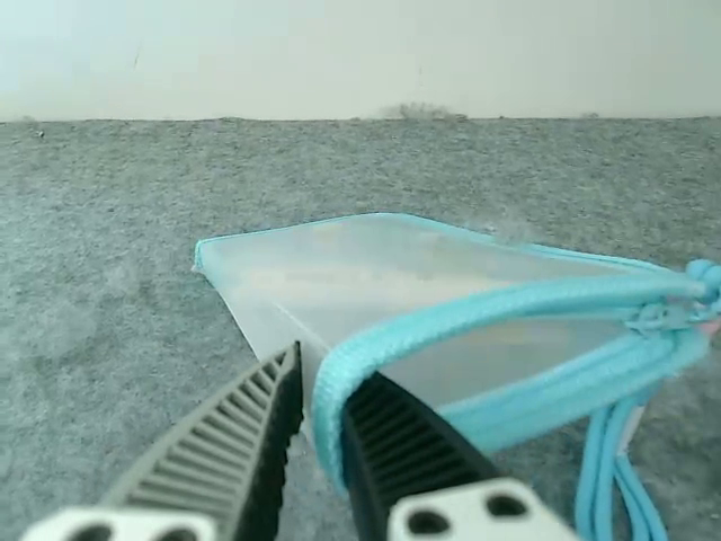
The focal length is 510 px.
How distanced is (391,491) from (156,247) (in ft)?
0.92

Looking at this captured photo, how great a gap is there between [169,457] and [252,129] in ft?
1.26

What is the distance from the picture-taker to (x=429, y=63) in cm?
42.2

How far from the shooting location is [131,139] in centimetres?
42.2

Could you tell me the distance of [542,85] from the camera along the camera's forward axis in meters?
0.44

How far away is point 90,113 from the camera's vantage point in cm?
44.6

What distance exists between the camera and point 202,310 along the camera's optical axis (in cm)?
27.9

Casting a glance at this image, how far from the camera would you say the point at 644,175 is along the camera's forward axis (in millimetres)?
380

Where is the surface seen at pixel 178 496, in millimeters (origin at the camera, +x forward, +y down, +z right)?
(79, 34, -28)

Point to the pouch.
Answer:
(372,283)

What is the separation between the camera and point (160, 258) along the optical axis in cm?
31.1

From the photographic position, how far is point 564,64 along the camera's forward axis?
16.73 inches

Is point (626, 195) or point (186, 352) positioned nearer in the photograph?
point (186, 352)

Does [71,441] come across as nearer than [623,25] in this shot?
Yes

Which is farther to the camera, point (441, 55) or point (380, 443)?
point (441, 55)

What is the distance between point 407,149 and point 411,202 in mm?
75

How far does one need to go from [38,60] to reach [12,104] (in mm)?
52

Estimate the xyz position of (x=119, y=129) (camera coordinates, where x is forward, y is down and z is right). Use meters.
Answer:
(0.435, -0.122, -0.203)
